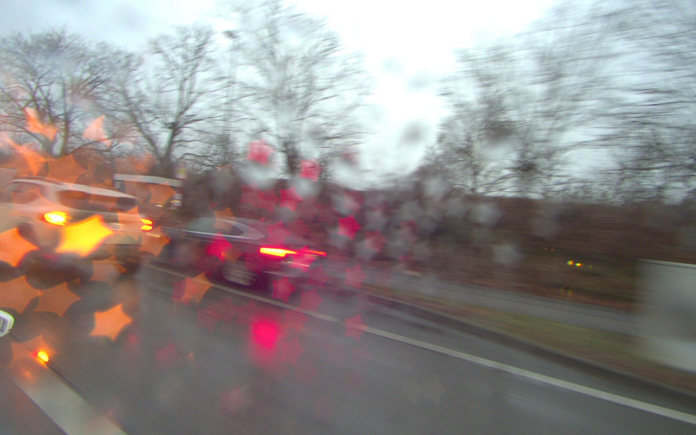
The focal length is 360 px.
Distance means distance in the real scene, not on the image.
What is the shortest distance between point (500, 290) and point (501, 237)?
2646 millimetres

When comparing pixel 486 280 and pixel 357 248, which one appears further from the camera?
pixel 357 248

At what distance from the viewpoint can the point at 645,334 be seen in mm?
6830

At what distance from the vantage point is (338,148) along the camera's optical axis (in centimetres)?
2035

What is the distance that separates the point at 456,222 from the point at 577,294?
4.60 metres

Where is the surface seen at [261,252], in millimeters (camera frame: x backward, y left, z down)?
(-7264, 1785, 490)

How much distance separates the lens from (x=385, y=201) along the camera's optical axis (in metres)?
15.6

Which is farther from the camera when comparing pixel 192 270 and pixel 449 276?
pixel 449 276

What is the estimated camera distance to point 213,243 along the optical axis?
790 cm

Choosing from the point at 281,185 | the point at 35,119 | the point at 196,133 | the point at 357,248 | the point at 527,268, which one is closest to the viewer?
the point at 527,268

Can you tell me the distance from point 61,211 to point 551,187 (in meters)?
41.1

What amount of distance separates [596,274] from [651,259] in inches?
82.6

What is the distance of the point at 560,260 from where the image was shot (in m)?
11.2

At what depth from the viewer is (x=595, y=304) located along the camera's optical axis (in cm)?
926

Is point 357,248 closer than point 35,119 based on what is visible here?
Yes

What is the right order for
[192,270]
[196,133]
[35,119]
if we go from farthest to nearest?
[35,119] > [196,133] > [192,270]

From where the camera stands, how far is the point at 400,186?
14.9m

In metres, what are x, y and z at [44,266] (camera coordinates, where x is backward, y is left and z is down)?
(-5.23, 4.47, 0.56)

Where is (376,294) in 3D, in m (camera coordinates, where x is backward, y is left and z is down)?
(-7.93, -0.60, 1.43)

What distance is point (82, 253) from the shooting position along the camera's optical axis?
5.45m

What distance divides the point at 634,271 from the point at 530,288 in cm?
308

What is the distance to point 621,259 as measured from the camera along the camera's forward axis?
35.5 feet

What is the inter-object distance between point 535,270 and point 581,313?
2.62 metres
